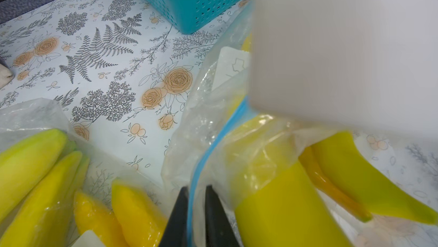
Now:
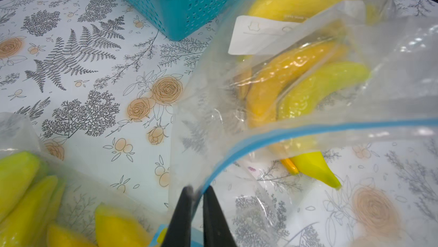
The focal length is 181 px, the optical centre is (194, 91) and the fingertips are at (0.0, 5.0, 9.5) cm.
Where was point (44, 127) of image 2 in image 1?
[73, 113]
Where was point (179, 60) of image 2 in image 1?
[190, 52]
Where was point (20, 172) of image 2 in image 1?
[52, 144]
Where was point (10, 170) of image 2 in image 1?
[44, 142]
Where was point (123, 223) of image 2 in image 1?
[135, 195]
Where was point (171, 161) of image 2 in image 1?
[178, 146]
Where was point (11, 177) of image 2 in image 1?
[45, 147]
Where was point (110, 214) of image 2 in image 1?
[124, 186]
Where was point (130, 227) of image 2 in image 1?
[141, 199]
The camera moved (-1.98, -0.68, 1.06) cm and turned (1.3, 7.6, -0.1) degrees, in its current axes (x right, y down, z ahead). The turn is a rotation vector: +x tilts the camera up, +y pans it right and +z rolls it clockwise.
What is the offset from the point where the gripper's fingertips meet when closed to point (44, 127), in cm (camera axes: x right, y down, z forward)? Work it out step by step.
In image 1: (73, 113)
Lens distortion: small, but non-square pixels can throw off triangulation
Depth ≈ 20.6 cm
Right of the camera ≈ -17.2 cm
Down from the camera ≈ 3.8 cm
From the fingertips = (right, down, depth) − fingertips = (-17.2, 3.8, 20.6) − (0.0, 5.0, 9.5) = (-17.2, -1.2, 11.1) cm
Is that point where the fingertips would close? no
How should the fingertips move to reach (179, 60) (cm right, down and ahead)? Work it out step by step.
In image 1: (190, 52)
Lens distortion: small
With the camera's turn undone = (190, 52) rotated by (-1.3, -7.6, 0.1) degrees = (166, 56)
Parallax in x = 166 − 179 = -13 px
Pixels from centre = 166 − 194 = -28 px
Depth = (focal length × move right − pixels from centre × move ahead) ÷ parallax = (181 × (-1.98) − (-28) × 1.06) ÷ (-13) = (-358.38 − (-29.68)) ÷ (-13) = -328.7 ÷ (-13) = 25.3 cm
Right of the camera ≈ -2.1 cm
Down from the camera ≈ -4.1 cm
From the fingertips = (right, down, depth) − fingertips = (-2.1, -4.1, 25.3) − (0.0, 5.0, 9.5) = (-2.1, -9.1, 15.8) cm
Is that point where the fingertips would close? no
